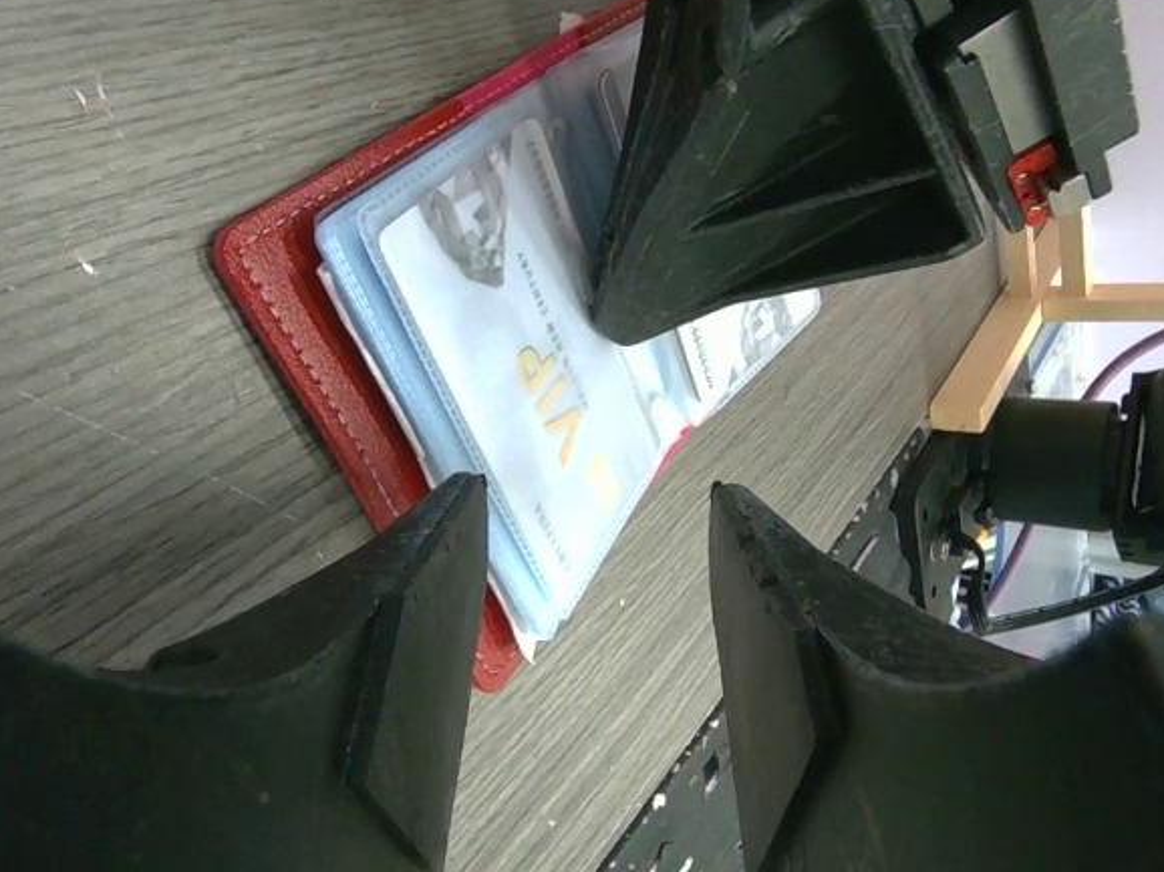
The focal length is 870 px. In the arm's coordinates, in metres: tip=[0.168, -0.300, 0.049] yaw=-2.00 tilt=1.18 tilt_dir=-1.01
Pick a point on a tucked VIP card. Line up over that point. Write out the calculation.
Tucked VIP card: pixel (482, 248)
Where the gripper would land: (448, 486)
Offset right in the image ≈ -0.004 m
Offset up in the image ≈ 0.044 m
Image right, in the arm's axes = (cos(yaw), sin(yaw)) = (cos(-2.00), sin(-2.00)) = (-0.416, -0.909)
Image up, in the arm's axes = (-sin(yaw), cos(yaw)) = (0.909, -0.416)
Move = offset right · image right + offset up · image up = -0.004 · (-0.416, -0.909) + 0.044 · (0.909, -0.416) = (0.042, -0.015) m
Target = tip + move = (0.168, -0.300) + (0.042, -0.015) = (0.210, -0.315) m
Length of the move = √(0.042² + (-0.015)²) = 0.045 m
Lined up before the move (within 0.02 m)? 0.045 ≥ 0.02, so no
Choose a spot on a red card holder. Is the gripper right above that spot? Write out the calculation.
Red card holder: pixel (262, 248)
Where the gripper would land: (448, 486)
Offset right in the image ≈ -0.043 m
Offset up in the image ≈ 0.040 m
Image right, in the arm's axes = (cos(yaw), sin(yaw)) = (cos(-2.00), sin(-2.00)) = (-0.416, -0.909)
Image up, in the arm's axes = (-sin(yaw), cos(yaw)) = (0.909, -0.416)
Move = offset right · image right + offset up · image up = -0.043 · (-0.416, -0.909) + 0.040 · (0.909, -0.416) = (0.054, 0.022) m
Target = tip + move = (0.168, -0.300) + (0.054, 0.022) = (0.222, -0.278) m
Length of the move = √(0.054² + 0.022²) = 0.058 m
Lined up (within 0.02 m)? 0.058 ≥ 0.02, so no
